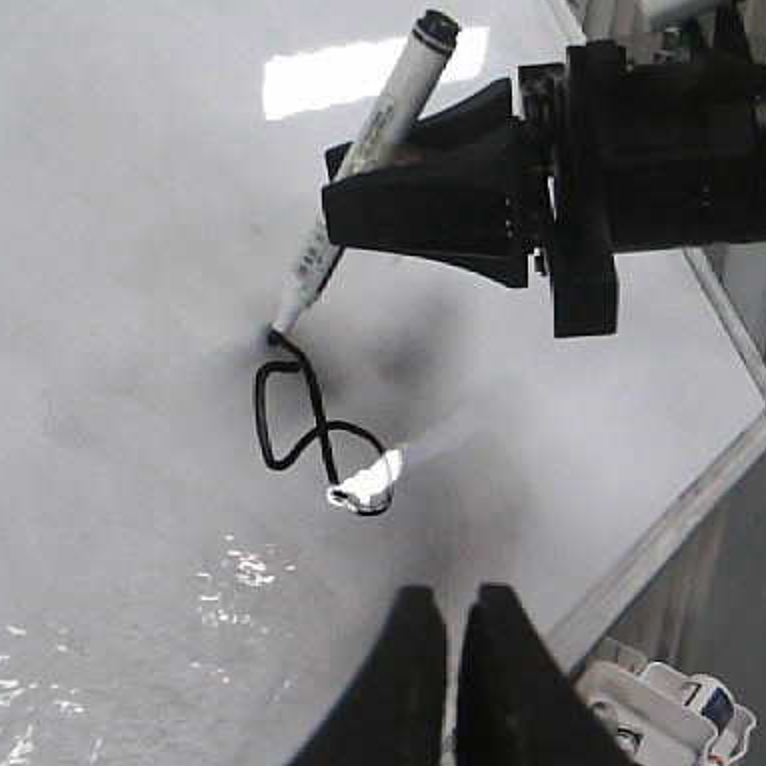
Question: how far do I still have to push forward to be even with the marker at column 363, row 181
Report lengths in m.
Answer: 0.229 m

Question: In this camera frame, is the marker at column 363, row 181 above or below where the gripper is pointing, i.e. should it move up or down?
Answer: Up

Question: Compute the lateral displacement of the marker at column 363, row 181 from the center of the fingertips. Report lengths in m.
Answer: Left by 0.028 m

